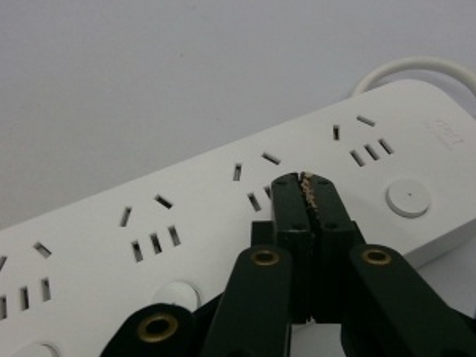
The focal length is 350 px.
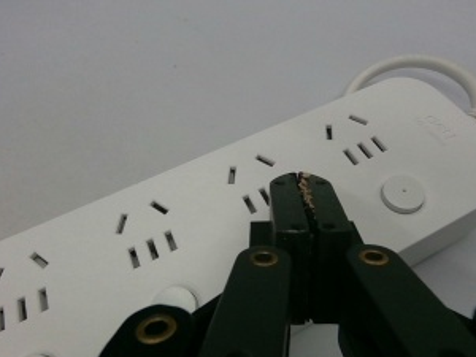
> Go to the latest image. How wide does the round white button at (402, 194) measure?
14mm.
